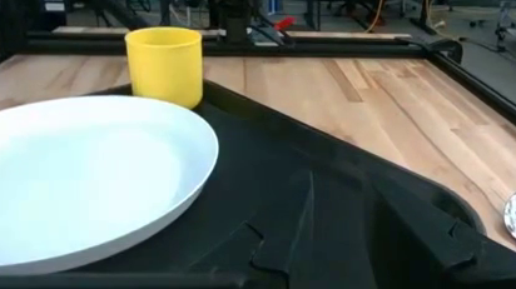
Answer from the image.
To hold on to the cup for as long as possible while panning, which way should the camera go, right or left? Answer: Left.
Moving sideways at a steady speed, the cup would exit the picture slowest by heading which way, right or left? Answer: Right.
